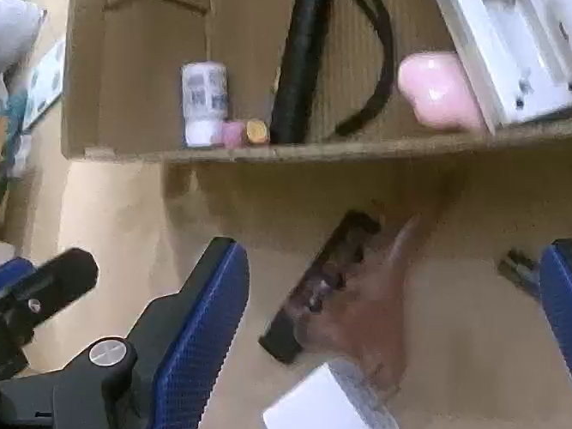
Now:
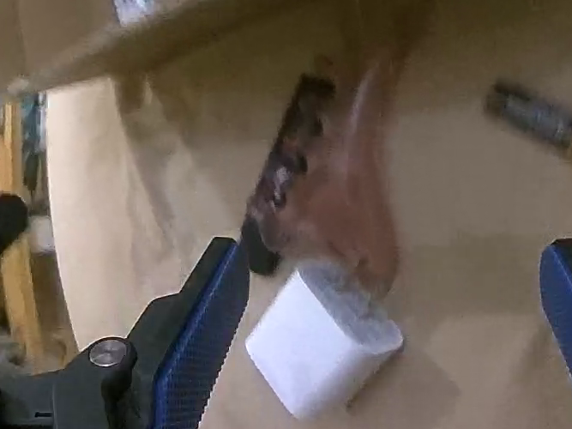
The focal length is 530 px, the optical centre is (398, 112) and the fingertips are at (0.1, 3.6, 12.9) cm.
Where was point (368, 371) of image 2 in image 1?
out of view
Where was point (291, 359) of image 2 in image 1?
out of view
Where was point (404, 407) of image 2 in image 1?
out of view
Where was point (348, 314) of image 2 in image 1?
[361, 404]
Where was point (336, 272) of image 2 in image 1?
[355, 372]
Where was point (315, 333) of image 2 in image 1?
[331, 415]
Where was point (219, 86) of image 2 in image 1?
[268, 197]
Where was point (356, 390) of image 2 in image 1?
out of view
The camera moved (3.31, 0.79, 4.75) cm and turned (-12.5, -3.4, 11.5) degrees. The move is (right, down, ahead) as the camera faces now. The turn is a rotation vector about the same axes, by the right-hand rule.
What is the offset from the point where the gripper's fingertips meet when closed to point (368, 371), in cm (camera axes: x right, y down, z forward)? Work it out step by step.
In image 1: out of view, so can't triangulate
Estimated depth ≈ 15.9 cm
Right of the camera ≈ -1.0 cm
Down from the camera ≈ 8.5 cm
Offset = (right, down, depth) - fingertips = (-1.0, 8.5, 15.9) - (0.1, 3.6, 12.9) = (-1.1, 4.9, 3.0) cm
Would the fingertips close on that exact spot? no
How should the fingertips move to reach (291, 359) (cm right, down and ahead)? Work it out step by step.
In image 1: out of view, so can't triangulate
Estimated depth ≈ 15.8 cm
Right of the camera ≈ -3.5 cm
Down from the camera ≈ 8.1 cm
Offset = (right, down, depth) - fingertips = (-3.5, 8.1, 15.8) - (0.1, 3.6, 12.9) = (-3.6, 4.5, 2.9) cm
Would the fingertips close on that exact spot? no
